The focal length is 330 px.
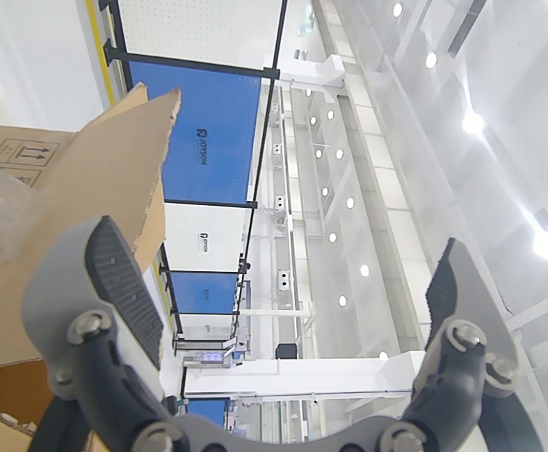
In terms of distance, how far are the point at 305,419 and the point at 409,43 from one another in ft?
29.036

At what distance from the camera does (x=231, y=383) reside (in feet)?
21.428

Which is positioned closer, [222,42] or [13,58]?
[13,58]

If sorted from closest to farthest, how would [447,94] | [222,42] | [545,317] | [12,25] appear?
[12,25], [222,42], [545,317], [447,94]

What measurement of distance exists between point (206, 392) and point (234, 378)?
57.9cm

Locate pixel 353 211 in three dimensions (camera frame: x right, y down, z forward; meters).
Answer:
(1.998, -0.358, 8.260)

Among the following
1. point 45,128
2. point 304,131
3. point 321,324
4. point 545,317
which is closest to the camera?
point 45,128

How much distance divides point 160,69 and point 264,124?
886mm

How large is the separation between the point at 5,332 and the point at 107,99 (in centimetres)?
257.0

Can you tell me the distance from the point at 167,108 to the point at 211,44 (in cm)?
230.7

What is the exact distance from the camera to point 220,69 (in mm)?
2386

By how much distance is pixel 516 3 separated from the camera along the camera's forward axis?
4628 millimetres

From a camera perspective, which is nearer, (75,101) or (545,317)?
(75,101)

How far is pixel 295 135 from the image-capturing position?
32.670ft

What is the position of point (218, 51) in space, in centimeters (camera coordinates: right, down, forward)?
(-38.8, -121.3, 228.9)

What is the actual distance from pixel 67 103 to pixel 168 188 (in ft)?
5.086

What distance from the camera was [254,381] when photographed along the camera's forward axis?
651.7 cm

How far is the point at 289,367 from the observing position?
6.600 m

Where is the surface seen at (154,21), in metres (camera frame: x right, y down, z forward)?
(-0.776, -1.329, 2.132)

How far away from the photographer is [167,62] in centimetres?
234.4

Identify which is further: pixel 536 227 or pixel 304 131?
pixel 304 131

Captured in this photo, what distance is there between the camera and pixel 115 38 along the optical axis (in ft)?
7.259

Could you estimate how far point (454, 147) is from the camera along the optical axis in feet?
20.136
